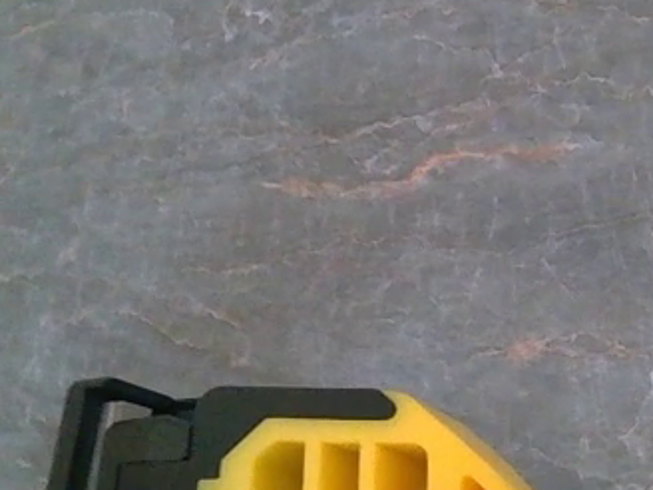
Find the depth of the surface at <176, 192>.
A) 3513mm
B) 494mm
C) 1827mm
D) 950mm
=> B) 494mm
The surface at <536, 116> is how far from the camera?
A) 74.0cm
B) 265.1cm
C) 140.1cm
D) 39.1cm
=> D) 39.1cm
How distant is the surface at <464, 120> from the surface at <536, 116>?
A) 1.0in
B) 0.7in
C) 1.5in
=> C) 1.5in
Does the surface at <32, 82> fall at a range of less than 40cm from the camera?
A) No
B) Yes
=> A) No
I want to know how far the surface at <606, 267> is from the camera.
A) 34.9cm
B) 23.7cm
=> A) 34.9cm
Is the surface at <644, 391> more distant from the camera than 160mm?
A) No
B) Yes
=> B) Yes
